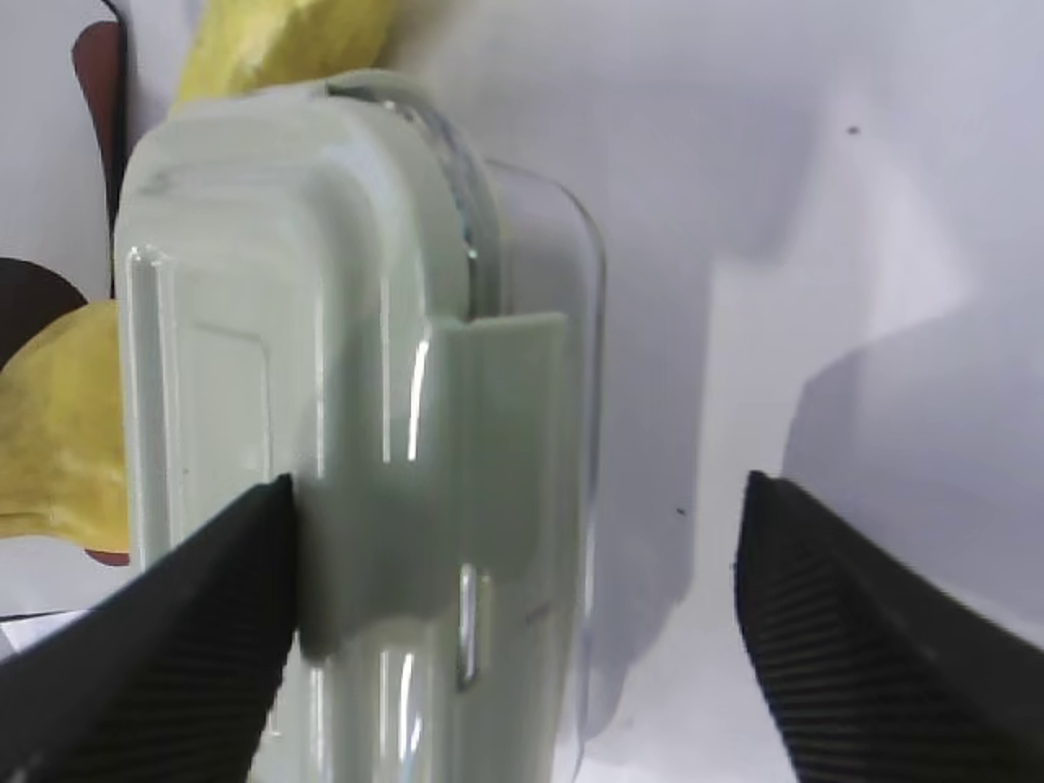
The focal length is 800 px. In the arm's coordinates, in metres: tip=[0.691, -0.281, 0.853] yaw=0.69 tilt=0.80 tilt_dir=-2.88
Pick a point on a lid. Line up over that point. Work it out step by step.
Lid: at (327, 408)
Going straight down, the gripper lands at: (518, 530)
Gap right in the image ≈ -0.008 m
Gap up in the image ≈ 0.021 m
Image right, in the arm's axes = (cos(yaw), sin(yaw)) = (cos(0.69), sin(0.69)) = (0.771, 0.637)
Image up, in the arm's axes = (-sin(yaw), cos(yaw)) = (-0.637, 0.771)
Move = gap right · image right + gap up · image up = -0.008 · (0.771, 0.637) + 0.021 · (-0.637, 0.771) = (-0.020, 0.011) m
Goal = tip + move = (0.691, -0.281) + (-0.020, 0.011) = (0.671, -0.270) m
Length of the move = √((-0.020)² + 0.011²) = 0.023 m
Lined up to begin with (within 0.02 m)? 0.023 ≥ 0.02, so no
